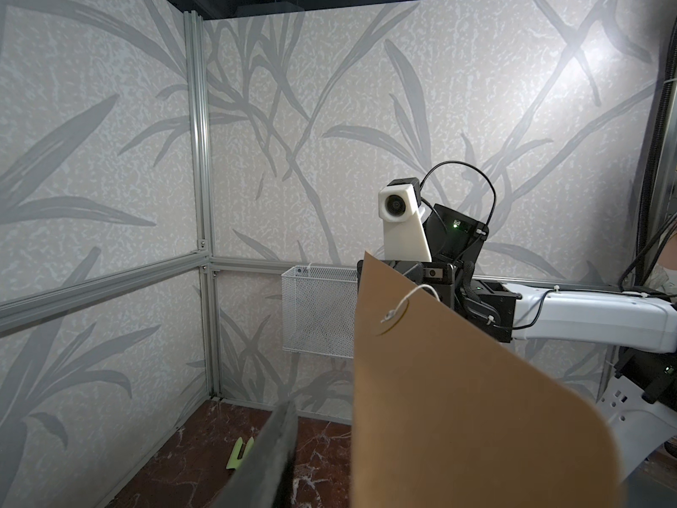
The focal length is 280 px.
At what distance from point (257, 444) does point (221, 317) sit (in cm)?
85.8

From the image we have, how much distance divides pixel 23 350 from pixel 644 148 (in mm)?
1176

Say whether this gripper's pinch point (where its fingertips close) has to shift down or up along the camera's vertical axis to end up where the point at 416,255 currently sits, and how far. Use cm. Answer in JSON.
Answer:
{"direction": "up", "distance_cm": 4.9}

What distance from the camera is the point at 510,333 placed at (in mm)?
343

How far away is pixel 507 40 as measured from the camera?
1.950 feet

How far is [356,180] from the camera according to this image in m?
0.71

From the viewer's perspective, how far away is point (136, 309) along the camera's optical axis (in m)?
0.63

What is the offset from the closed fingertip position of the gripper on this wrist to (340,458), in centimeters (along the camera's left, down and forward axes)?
(-0.3, 38.0, 54.5)

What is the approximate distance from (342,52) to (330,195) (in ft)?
1.02

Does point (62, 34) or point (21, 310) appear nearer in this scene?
point (21, 310)

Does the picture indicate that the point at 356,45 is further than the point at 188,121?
No

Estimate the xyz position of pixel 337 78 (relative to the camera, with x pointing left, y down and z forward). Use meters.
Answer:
(0.003, -0.394, 0.679)

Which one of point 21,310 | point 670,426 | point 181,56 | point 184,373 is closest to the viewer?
point 670,426

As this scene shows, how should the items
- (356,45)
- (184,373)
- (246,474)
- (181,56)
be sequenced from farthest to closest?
(184,373)
(181,56)
(356,45)
(246,474)

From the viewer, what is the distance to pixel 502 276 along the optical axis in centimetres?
67.7

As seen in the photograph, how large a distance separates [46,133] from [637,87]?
108.1 cm

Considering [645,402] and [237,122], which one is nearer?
[645,402]

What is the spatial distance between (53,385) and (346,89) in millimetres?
785

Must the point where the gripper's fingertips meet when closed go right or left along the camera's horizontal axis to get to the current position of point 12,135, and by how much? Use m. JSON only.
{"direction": "left", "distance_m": 0.470}

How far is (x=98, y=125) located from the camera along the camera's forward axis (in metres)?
0.53

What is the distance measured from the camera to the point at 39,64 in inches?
17.27

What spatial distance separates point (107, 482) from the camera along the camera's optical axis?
576mm

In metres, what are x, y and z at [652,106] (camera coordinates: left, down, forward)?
(-0.636, -0.279, 0.562)

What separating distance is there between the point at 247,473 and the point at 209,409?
2.822 ft

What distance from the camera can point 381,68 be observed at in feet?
2.15

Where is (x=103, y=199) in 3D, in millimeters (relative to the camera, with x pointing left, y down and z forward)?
(446, -97, 546)

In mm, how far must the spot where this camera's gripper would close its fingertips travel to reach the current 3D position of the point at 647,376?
476
